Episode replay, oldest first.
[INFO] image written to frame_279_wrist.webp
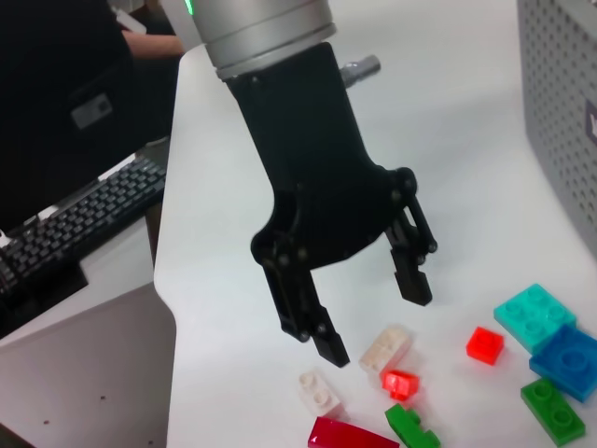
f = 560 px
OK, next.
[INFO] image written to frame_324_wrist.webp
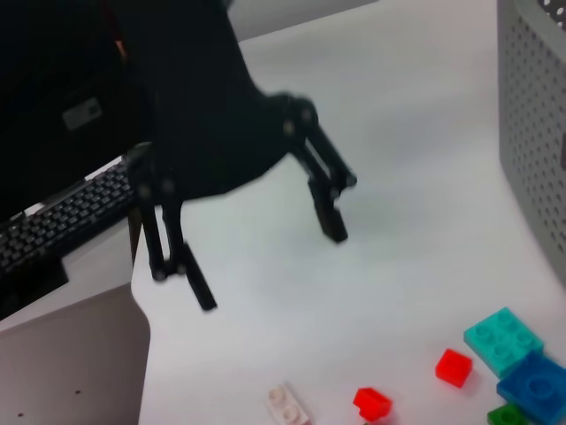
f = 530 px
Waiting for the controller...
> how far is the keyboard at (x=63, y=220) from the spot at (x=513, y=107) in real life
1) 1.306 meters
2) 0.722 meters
2) 0.722 meters
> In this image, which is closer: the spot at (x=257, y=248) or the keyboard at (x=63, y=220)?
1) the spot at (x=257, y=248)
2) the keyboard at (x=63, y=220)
1) the spot at (x=257, y=248)
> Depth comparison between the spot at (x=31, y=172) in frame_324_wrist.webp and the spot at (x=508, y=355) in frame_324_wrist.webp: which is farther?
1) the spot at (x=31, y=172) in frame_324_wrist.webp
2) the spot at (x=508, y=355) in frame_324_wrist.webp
1) the spot at (x=31, y=172) in frame_324_wrist.webp
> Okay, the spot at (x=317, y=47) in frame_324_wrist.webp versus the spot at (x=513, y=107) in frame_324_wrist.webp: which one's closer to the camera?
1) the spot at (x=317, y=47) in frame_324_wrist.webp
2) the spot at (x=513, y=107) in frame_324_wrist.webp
2) the spot at (x=513, y=107) in frame_324_wrist.webp
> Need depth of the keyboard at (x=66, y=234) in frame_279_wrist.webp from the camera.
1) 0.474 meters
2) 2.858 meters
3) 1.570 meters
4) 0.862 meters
4) 0.862 meters
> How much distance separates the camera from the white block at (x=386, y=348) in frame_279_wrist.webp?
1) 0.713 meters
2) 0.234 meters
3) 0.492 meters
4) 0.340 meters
4) 0.340 meters
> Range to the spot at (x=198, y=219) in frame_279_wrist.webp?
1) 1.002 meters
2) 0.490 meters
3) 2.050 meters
2) 0.490 meters
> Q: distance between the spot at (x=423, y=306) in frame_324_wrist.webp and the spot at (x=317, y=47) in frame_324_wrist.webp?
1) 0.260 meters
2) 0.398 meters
2) 0.398 meters
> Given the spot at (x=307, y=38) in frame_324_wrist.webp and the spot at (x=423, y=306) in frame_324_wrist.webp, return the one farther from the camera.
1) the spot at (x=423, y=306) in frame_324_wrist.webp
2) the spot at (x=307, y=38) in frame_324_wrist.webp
2) the spot at (x=307, y=38) in frame_324_wrist.webp
